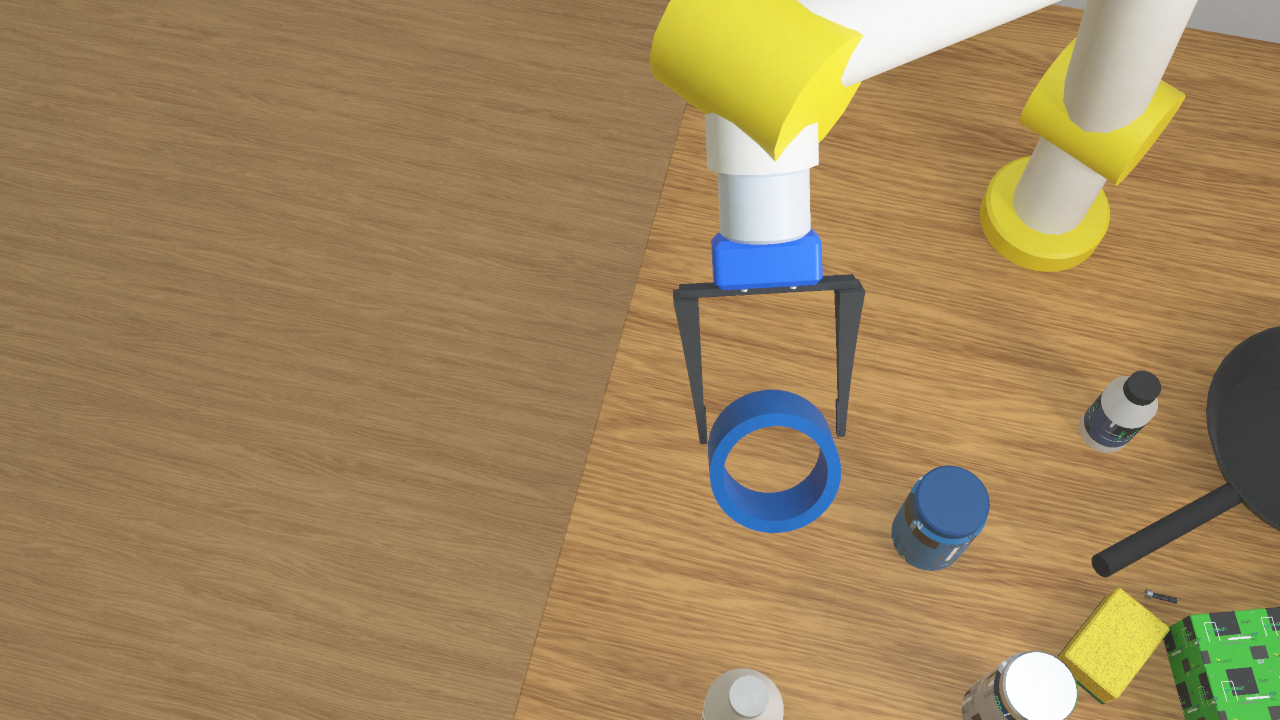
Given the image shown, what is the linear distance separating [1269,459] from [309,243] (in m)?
1.482

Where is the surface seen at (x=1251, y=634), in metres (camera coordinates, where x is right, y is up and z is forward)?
(0.532, -0.239, 1.026)

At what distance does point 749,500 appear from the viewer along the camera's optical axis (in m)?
0.894

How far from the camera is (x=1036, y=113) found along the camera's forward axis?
110.1cm

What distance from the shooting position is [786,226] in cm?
79.1

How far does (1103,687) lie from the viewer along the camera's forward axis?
104.0cm

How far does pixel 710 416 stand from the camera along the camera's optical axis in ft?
3.918

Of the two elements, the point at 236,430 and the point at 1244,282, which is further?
the point at 236,430

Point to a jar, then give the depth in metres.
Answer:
(940,518), 1.028 metres

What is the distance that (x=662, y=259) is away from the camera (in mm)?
1274

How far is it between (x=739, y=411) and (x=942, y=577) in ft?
1.225

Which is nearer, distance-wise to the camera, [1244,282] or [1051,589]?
[1051,589]

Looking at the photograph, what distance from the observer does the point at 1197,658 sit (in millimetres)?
1028

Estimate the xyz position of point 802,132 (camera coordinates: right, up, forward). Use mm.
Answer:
(106, 149, 770)

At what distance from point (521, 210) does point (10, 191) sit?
897mm

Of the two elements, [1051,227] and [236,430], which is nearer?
[1051,227]

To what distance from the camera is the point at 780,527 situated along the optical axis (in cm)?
87.1

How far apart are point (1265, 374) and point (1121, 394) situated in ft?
0.709
